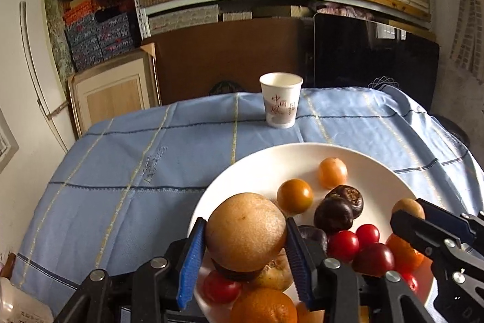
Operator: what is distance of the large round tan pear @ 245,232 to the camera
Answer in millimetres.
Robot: Depth: 101 millimetres.
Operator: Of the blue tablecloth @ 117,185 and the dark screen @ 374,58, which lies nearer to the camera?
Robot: The blue tablecloth is closer to the camera.
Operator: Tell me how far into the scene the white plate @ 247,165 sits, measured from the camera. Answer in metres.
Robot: 0.249 metres.
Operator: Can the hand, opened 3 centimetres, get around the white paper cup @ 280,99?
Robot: No
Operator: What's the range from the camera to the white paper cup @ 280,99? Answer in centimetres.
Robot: About 32.6 centimetres from the camera.
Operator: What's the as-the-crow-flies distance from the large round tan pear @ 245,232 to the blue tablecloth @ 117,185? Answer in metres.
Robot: My estimate is 0.275 metres.
